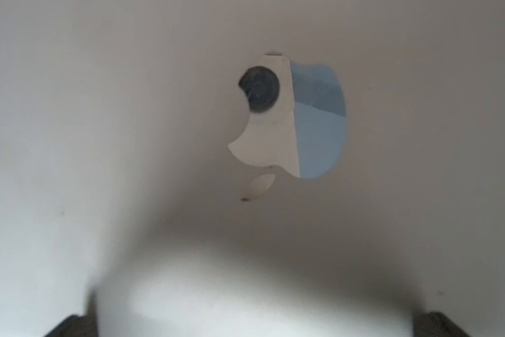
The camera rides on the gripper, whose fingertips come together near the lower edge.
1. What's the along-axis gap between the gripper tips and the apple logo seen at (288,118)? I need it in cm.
2.1 centimetres
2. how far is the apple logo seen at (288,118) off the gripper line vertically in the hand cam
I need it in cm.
5.1 centimetres up
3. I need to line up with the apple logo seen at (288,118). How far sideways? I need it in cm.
0.8 centimetres to the right
